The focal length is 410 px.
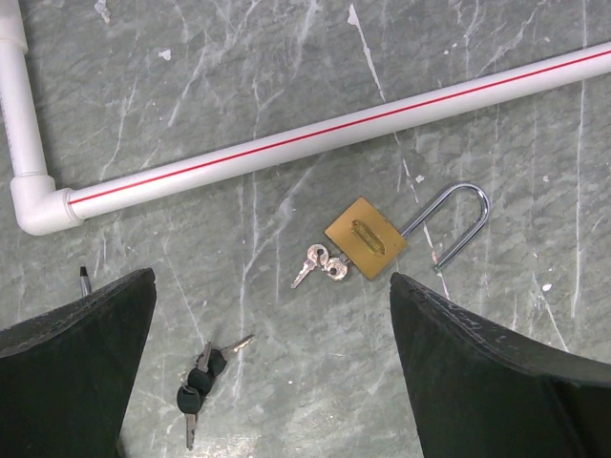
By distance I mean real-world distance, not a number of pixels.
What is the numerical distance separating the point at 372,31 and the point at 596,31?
20.5 cm

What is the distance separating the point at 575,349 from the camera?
354 millimetres

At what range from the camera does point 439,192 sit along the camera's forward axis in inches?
14.45

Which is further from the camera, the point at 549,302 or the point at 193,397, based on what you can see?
the point at 549,302

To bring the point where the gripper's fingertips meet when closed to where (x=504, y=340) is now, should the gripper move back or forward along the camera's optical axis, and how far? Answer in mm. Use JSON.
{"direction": "back", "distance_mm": 61}

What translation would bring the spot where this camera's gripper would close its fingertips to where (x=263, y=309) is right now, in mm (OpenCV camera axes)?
(-24, 51, 204)

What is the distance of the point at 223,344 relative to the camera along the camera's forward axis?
34.9cm

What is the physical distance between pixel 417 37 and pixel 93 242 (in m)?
0.348

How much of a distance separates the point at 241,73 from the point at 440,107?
0.179m

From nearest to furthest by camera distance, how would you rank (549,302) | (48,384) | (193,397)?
(48,384)
(193,397)
(549,302)

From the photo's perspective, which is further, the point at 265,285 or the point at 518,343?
the point at 265,285

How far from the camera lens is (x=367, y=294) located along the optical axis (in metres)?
0.356

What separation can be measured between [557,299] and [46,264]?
44.5 cm

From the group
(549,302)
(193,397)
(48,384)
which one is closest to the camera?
(48,384)

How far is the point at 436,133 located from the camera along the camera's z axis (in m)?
0.373

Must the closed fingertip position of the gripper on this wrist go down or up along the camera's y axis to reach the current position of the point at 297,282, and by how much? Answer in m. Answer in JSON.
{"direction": "down", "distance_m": 0.028}

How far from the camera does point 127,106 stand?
37.1 cm

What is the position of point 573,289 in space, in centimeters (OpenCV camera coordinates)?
(22.9, 5.2, 36.0)

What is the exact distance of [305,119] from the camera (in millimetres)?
372

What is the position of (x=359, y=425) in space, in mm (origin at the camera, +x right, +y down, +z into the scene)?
(45, 164, 344)

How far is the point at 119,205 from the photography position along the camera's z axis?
34.1 cm

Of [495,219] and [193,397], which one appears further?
[495,219]

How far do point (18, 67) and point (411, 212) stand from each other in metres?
0.371

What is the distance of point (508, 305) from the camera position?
0.357 meters

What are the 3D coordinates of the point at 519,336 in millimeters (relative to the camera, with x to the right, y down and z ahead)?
(47, 24, 92)

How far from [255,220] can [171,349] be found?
0.132 m

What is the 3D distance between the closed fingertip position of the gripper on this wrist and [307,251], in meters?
0.209
